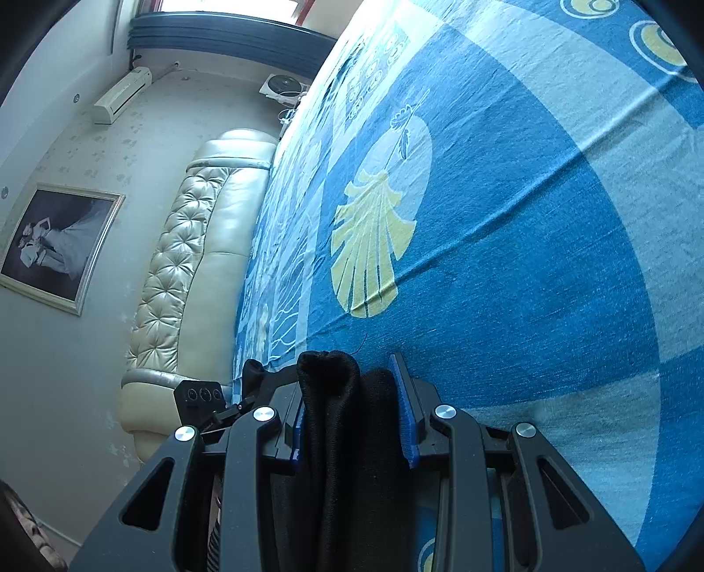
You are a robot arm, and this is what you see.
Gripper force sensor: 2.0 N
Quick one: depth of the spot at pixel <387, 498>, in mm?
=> The estimated depth of the spot at pixel <387, 498> from the camera is 78 mm.
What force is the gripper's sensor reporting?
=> The gripper force sensor reads 2.0 N.
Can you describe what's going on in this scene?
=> A gripper with dark jaws is holding a piece of black fabric over a bed in what looks like a bedroom. The bed has blue patterned bedding and a cream tufted headboard, and a framed picture hangs on the pale wall. The whole view is tilted sideways.
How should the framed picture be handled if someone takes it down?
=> Hold the frame with both hands.
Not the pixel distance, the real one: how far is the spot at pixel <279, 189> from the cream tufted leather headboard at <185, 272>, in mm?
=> The 3D distance between the spot at pixel <279, 189> and the cream tufted leather headboard at <185, 272> comes to 655 mm.
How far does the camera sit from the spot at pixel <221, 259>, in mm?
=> From the look of it, the spot at pixel <221, 259> is 1146 mm from the camera.
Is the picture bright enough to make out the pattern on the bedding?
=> Yes, the light is good enough to see the bedding's pattern clearly.
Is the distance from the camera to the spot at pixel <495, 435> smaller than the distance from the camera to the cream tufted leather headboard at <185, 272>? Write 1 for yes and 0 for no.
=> 1
